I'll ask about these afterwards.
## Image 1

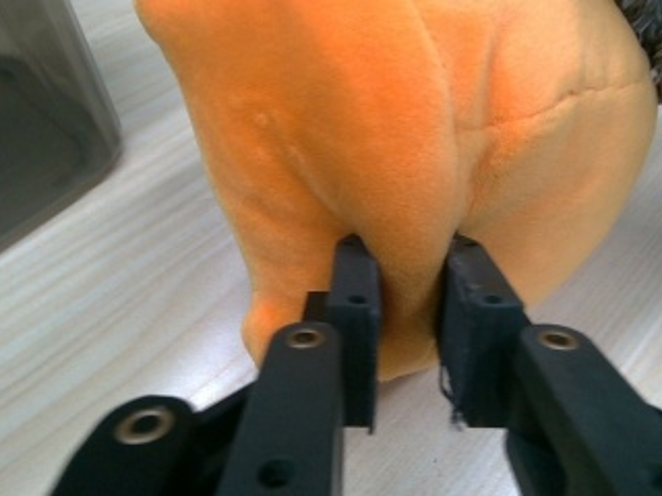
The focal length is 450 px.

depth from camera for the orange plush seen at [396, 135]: In camera coordinates, the orange plush seen at [396, 135] has a depth of 8.9 centimeters.
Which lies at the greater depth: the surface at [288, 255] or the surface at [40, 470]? Comparing the surface at [40, 470] and the surface at [288, 255], the more distant object is the surface at [40, 470].
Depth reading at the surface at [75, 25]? The picture puts the surface at [75, 25] at a depth of 15.5 centimeters.
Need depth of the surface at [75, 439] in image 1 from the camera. The distance from the camera to the surface at [75, 439] in image 1 is 14.2 centimeters.
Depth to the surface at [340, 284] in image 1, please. Measured from the camera, the surface at [340, 284] in image 1 is 8.0 centimeters away.
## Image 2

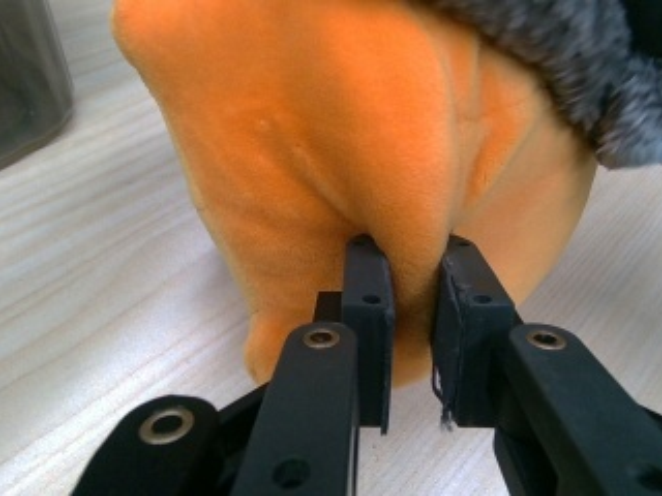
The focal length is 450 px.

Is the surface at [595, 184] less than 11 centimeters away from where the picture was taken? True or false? false
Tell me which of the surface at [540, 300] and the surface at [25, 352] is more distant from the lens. Comparing the surface at [25, 352] and the surface at [540, 300], the more distant object is the surface at [540, 300].
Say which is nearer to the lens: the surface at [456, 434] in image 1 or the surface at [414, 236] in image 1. Of the surface at [456, 434] in image 1 and the surface at [414, 236] in image 1, the camera is closer to the surface at [414, 236] in image 1.
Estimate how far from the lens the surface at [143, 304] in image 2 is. The surface at [143, 304] in image 2 lies at roughly 15.7 centimeters from the camera.
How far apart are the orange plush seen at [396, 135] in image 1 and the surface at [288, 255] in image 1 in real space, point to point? Straight-line distance, the orange plush seen at [396, 135] in image 1 to the surface at [288, 255] in image 1: 3.6 centimeters.
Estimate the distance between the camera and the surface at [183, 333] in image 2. The range from the camera to the surface at [183, 333] in image 2 is 15.3 centimeters.
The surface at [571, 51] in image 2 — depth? The surface at [571, 51] in image 2 lies at roughly 8.8 centimeters from the camera.
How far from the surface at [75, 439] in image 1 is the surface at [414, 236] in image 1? Straight-line distance, the surface at [414, 236] in image 1 to the surface at [75, 439] in image 1: 12.5 centimeters.
